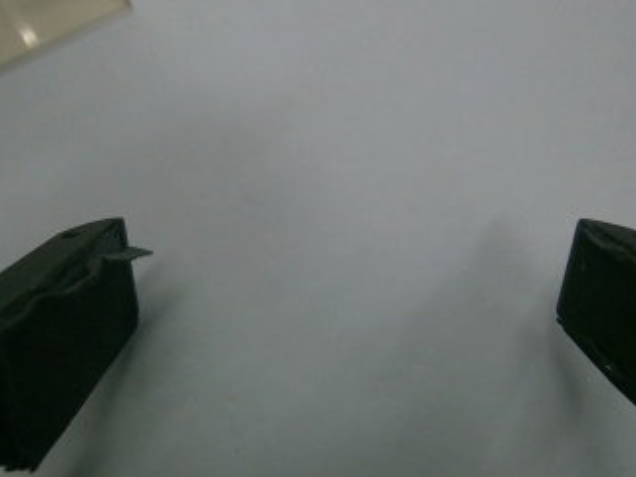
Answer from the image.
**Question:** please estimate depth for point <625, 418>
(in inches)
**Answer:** Around 3.7 in.

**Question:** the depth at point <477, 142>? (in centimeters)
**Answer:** Around 12.2 cm.

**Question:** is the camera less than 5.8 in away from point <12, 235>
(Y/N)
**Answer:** Y.

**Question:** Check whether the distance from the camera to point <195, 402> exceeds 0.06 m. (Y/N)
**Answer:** Y.

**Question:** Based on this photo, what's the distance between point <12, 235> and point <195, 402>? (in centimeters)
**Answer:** Around 6.1 cm.

